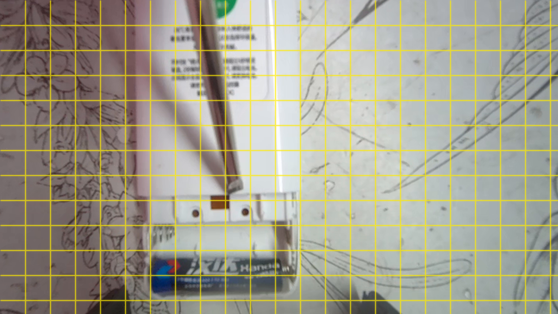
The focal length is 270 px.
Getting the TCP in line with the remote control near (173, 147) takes 2 cm left and 5 cm up.
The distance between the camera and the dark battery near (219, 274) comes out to 9 cm.
